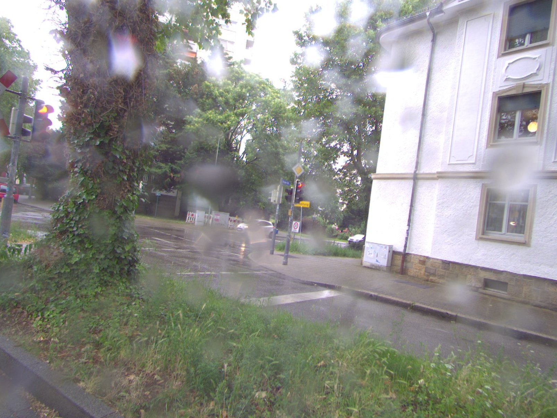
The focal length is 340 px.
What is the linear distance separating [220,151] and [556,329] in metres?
34.9

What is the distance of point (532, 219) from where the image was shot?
1009cm

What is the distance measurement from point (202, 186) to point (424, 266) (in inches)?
1281

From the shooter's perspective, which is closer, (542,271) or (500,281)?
(542,271)

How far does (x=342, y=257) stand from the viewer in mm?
18874

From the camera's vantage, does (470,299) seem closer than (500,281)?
Yes

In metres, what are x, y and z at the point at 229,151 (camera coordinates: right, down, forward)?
(-5.36, -6.06, 38.06)

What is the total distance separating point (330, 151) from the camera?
22.0 meters

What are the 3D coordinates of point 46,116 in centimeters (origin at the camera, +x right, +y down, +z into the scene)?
(-479, -183, 731)

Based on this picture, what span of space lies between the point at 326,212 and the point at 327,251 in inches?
1997

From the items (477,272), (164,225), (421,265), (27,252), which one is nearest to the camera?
(27,252)

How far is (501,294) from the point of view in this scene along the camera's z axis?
10.5 meters

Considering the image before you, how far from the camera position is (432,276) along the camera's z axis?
12095 mm

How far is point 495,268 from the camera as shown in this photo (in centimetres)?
1069

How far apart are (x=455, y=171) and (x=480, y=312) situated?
5.54m

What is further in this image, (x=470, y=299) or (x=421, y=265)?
(x=421, y=265)

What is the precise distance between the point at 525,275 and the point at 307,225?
146 feet

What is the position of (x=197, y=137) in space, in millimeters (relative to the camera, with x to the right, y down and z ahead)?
(-8323, -7019, 35777)

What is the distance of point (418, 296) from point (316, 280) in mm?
2939

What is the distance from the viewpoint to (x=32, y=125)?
7.16 meters

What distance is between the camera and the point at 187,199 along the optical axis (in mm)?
39814

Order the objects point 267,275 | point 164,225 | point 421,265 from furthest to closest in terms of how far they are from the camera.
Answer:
point 164,225 → point 421,265 → point 267,275

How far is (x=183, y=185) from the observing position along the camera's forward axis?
32851mm
